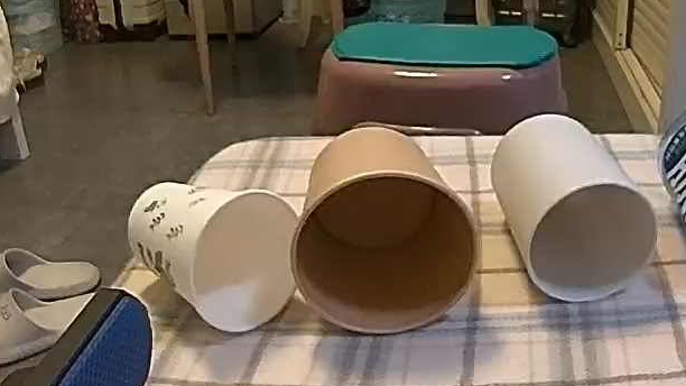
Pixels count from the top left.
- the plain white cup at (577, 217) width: 66 mm
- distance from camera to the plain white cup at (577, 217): 338 mm
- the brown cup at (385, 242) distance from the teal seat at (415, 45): 573 mm
